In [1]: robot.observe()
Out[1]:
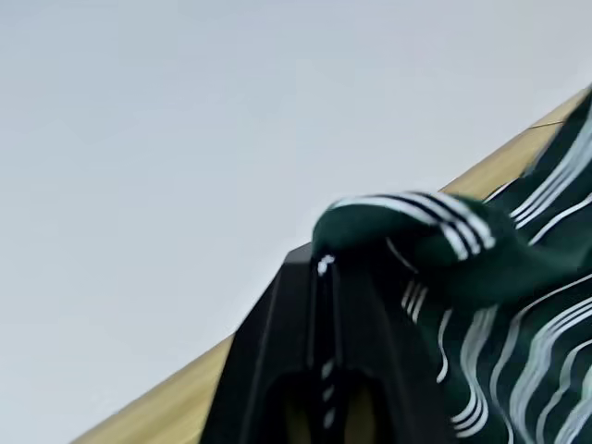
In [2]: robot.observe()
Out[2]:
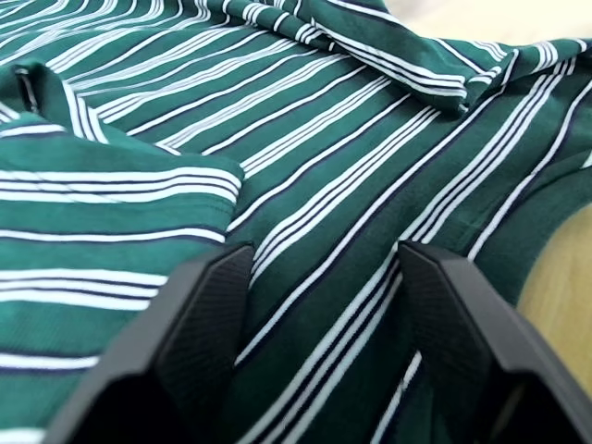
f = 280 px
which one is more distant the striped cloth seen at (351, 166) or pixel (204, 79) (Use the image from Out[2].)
Pixel (204, 79)
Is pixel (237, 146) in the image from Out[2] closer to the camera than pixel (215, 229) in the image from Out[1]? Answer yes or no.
Yes
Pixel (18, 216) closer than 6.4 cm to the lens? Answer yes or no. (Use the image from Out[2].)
No
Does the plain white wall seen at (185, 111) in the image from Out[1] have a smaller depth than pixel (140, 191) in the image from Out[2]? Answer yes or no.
No
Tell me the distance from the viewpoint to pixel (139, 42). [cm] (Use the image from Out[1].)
Approximately 38.5 cm
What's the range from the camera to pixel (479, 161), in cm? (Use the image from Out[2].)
Approximately 12.1 cm
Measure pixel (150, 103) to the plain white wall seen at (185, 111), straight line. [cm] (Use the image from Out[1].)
Approximately 4.8 cm
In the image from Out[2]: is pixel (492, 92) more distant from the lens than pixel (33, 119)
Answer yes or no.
Yes
